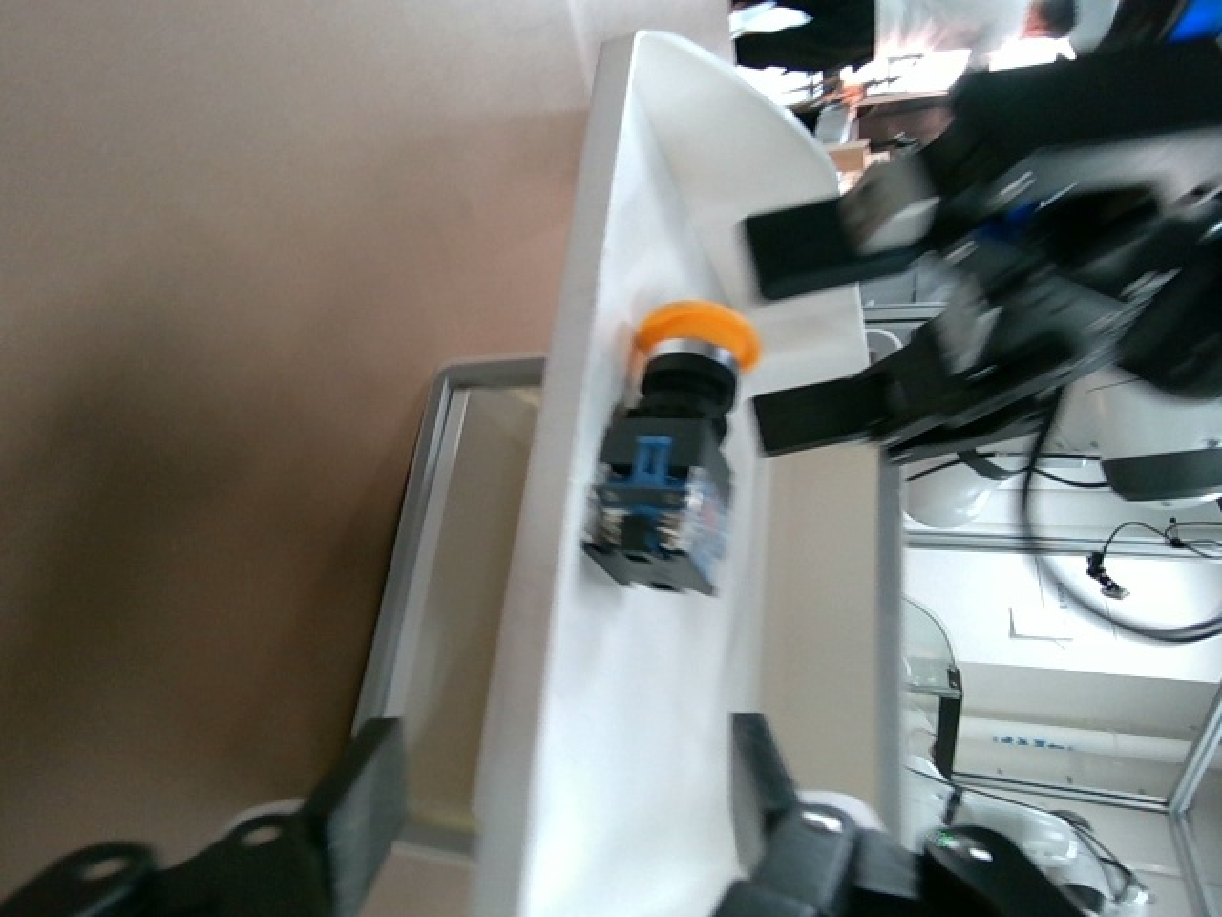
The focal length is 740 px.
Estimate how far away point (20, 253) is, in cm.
25.5
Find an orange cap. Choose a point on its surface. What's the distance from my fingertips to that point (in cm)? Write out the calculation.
Where the fingertips would meet: pixel (570, 746), depth ≈ 16.4 cm
Orange cap: pixel (697, 319), depth ≈ 22.8 cm
Forward = object depth − fingertip depth = 22.8 − 16.4 = 6.4 cm
Right of the fingertips ≈ 3.5 cm
Down from the fingertips ≈ -10.7 cm
Total distance = √(forward² + right² + down²) = √(6.4² + 3.5² + (-10.7)²) = 12.9 cm
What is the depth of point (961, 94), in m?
0.200
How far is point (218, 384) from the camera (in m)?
0.331
